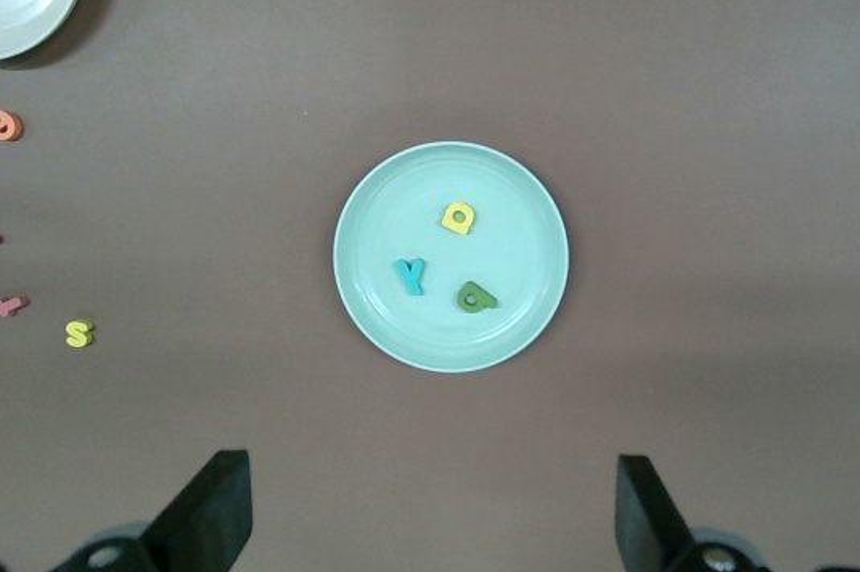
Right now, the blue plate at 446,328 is 394 mm from the gripper tips.
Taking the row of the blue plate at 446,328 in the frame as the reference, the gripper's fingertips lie below it.
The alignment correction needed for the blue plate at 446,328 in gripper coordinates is 16 mm left and 63 mm down.
